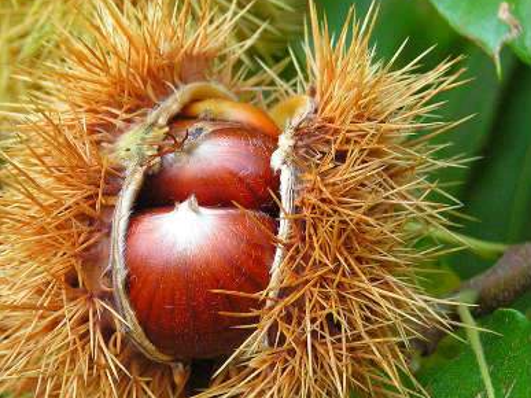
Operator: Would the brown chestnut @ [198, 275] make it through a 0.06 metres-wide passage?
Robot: Yep.
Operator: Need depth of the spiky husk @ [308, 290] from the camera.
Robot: 0.256 metres, roughly.
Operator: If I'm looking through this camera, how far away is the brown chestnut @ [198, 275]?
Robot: It's 0.259 metres away.
